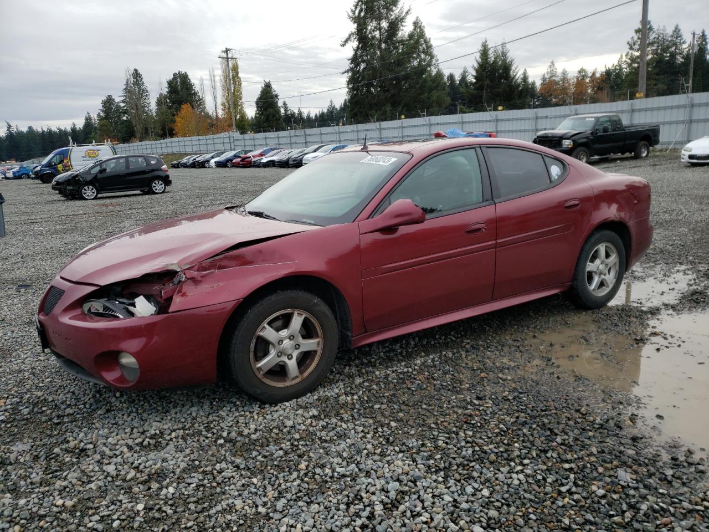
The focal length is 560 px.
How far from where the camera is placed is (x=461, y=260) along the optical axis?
3.95 metres

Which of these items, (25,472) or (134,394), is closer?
(25,472)

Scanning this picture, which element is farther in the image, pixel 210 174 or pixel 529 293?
pixel 210 174

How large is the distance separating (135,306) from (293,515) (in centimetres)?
143

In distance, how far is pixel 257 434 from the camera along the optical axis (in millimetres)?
3109

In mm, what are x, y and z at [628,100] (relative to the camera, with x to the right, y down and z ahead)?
(13402, -8117, 27641)

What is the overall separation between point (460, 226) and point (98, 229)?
390 inches

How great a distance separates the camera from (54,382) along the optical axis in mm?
3869

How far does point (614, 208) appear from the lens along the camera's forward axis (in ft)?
15.6

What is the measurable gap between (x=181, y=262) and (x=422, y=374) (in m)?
1.73

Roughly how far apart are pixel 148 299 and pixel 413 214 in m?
1.65

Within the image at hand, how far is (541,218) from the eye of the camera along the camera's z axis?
4.33m

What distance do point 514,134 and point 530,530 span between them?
32.5 meters

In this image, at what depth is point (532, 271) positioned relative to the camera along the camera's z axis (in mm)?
4371

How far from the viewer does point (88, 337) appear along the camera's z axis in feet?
9.98

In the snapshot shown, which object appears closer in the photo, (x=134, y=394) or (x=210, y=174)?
(x=134, y=394)

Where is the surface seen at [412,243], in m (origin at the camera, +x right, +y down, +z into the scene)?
(0.38, -0.15, 3.72)

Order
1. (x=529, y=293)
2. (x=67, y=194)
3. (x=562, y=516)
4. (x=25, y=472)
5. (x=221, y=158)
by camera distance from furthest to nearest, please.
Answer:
(x=221, y=158)
(x=67, y=194)
(x=529, y=293)
(x=25, y=472)
(x=562, y=516)

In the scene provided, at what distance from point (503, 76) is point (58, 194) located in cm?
4923

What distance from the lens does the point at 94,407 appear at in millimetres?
3480

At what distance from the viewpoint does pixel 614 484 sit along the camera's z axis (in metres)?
2.56

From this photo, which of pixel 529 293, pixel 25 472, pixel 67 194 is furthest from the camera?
pixel 67 194

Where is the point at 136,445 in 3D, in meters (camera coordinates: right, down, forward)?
(-1.17, 0.97, 3.04)
